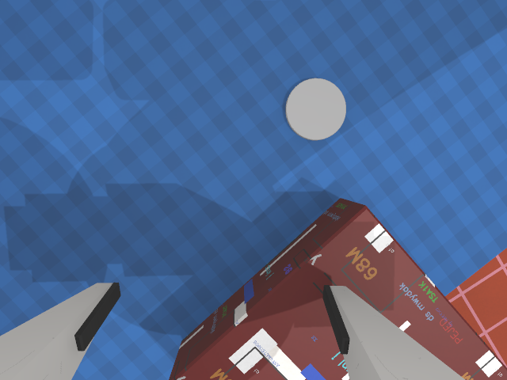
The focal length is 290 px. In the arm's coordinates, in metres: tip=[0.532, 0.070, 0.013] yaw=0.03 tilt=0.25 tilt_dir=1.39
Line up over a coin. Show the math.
Coin: pixel (315, 109)
Spot straight below the gripper: (225, 262)
Offset right in the picture: about 0.035 m
Offset up in the picture: about 0.062 m
Picture right, in the arm's axes = (cos(yaw), sin(yaw)) = (cos(0.03), sin(0.03)) = (1.000, 0.030)
Picture up, in the arm's axes = (-sin(yaw), cos(yaw)) = (-0.030, 1.000)
Move = offset right * picture right + offset up * picture up = 0.035 * (1.000, 0.030) + 0.062 * (-0.030, 1.000) = (0.033, 0.063) m
New position = tip + move = (0.532, 0.070) + (0.033, 0.063) = (0.565, 0.133) m
Length of the move = sqrt(0.033^2 + 0.063^2) = 0.071 m
Already lined up (within 0.02 m)? 0.071 >= 0.02, so no
